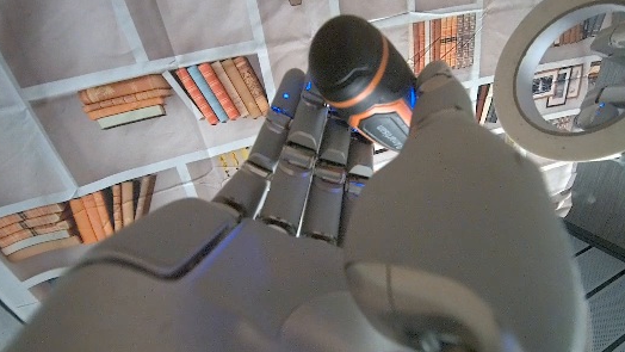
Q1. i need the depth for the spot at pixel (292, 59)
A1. About 514 millimetres

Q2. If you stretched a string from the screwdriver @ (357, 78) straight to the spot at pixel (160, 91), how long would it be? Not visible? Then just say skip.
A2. About 479 millimetres

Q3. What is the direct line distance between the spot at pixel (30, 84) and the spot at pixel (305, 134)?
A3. About 533 millimetres

